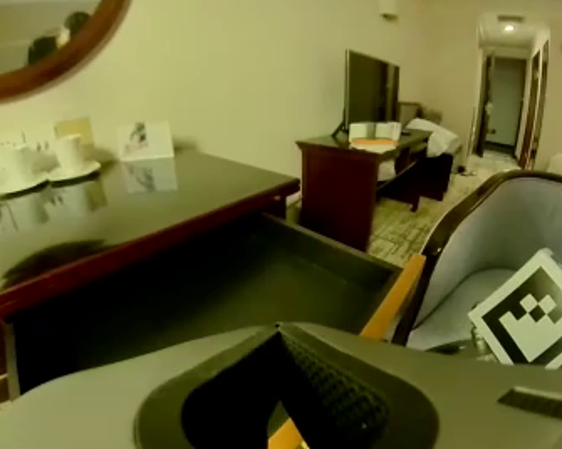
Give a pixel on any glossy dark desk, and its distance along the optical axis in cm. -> (79, 223), 33.8 cm
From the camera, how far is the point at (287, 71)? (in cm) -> Maybe 109.1 cm.
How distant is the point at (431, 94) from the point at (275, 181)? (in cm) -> About 330.7 cm.
